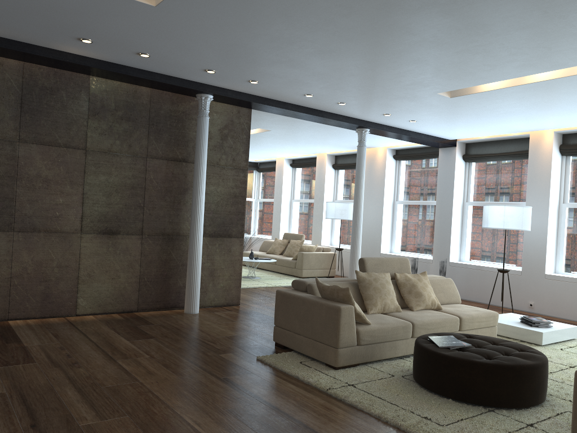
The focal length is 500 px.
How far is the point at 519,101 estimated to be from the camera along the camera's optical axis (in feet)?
20.9

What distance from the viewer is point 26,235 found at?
5.66 meters

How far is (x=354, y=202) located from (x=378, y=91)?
2.46 metres

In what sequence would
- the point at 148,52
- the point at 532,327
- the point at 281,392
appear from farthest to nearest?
the point at 532,327
the point at 148,52
the point at 281,392

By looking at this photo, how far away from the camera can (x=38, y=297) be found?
576 centimetres

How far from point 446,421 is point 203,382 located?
1841mm

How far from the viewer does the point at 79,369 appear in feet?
13.4

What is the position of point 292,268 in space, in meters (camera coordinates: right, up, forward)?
(0.09, -1.17, 11.20)

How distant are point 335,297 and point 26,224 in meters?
3.62

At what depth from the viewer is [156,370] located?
4180 mm

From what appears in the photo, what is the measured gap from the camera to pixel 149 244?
6.52 meters

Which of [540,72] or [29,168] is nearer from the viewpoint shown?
[540,72]

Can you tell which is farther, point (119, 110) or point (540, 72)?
point (119, 110)

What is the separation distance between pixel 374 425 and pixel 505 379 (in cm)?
111

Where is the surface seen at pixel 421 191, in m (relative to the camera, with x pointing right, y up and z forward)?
(2.85, 0.54, 10.70)

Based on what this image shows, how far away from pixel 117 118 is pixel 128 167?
624 mm

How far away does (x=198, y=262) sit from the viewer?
660cm

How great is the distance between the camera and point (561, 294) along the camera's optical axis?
26.0 ft

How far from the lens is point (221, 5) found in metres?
3.98

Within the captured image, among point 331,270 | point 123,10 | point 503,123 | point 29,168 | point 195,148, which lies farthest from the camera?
point 331,270

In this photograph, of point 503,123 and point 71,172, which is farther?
point 503,123

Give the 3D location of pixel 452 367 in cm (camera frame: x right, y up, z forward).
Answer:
(126, -116, 382)

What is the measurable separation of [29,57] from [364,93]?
3.91m
